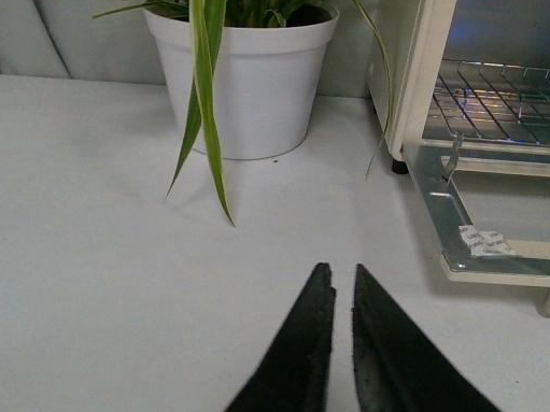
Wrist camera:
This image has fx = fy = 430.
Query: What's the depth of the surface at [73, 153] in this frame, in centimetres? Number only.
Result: 42.7
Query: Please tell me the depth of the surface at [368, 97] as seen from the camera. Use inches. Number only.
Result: 22.0
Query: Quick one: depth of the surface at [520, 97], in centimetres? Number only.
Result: 47.7
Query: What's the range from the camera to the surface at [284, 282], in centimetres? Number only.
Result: 29.0
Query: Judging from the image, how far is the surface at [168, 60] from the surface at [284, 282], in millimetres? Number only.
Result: 224
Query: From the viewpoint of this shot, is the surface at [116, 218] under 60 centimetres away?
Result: Yes.
